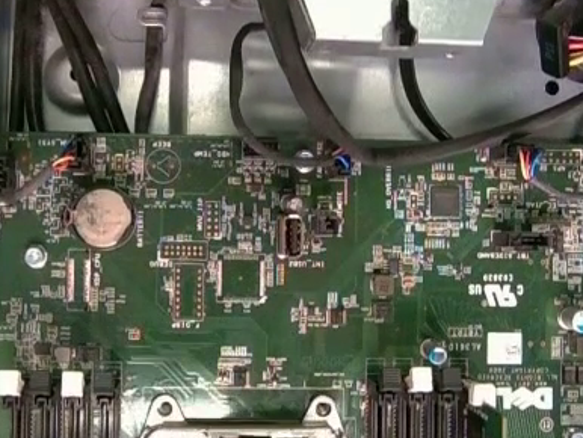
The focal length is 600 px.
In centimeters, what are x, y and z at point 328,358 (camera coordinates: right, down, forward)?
(1.3, 5.0, 21.6)

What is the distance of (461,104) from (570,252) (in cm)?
6.8

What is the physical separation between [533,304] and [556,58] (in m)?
0.09

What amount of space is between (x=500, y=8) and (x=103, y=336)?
0.651 feet

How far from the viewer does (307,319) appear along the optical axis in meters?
0.22

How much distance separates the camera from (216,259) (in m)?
0.21

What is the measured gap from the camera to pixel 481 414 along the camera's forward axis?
20.5cm

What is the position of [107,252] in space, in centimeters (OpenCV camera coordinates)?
(-6.5, 1.2, 20.6)

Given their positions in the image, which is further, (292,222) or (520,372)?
(520,372)

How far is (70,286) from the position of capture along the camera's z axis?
20.4 centimetres

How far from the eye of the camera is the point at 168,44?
0.23m

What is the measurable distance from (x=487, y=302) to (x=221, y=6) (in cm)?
14.9

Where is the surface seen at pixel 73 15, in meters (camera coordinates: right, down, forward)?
(-0.080, -0.075, 0.210)

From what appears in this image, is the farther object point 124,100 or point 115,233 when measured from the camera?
point 124,100

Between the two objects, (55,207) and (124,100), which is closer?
(55,207)

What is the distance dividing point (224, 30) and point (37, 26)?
0.234 ft

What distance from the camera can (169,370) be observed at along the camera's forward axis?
0.21 m

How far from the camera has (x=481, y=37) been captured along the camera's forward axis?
14.0 cm

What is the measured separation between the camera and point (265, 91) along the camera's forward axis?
0.23 m

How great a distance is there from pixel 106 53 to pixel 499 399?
0.20 m

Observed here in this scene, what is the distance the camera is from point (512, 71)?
24.3 centimetres
